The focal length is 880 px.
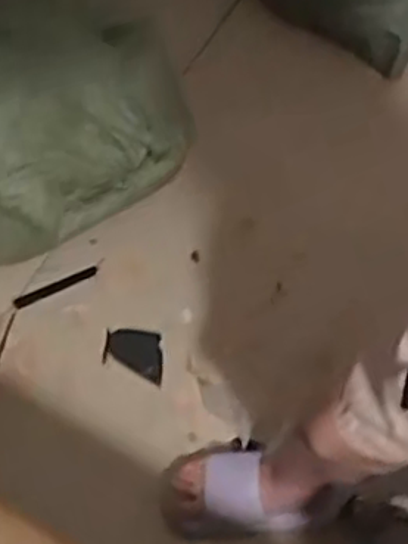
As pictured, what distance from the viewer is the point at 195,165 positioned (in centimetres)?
161.8

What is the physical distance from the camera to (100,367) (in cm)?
144.7

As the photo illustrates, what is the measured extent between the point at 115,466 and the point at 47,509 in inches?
4.71

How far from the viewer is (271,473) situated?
4.227 feet

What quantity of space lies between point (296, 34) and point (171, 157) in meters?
0.48

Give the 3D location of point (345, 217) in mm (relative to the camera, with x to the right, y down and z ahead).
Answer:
(262, -103, 1657)

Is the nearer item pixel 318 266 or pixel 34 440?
pixel 34 440

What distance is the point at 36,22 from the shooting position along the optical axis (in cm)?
138.7

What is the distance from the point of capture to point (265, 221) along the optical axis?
1.64 metres

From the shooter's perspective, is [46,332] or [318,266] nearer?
[46,332]

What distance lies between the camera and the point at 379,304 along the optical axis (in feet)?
5.22

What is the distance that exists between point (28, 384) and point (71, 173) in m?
0.35

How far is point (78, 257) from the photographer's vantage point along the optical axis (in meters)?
1.50

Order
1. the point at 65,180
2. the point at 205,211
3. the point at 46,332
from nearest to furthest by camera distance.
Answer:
the point at 65,180
the point at 46,332
the point at 205,211

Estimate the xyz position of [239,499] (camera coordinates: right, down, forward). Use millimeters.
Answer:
(49, 326, 1314)

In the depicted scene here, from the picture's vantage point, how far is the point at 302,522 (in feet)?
4.31

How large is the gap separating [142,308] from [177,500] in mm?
329

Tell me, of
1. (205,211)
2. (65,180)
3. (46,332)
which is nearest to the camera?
(65,180)

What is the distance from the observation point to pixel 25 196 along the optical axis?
127.9cm

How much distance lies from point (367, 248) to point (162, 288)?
0.40 meters

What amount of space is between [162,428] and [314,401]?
9.39 inches

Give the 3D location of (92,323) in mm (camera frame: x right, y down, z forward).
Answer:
(-188, 86, 1472)
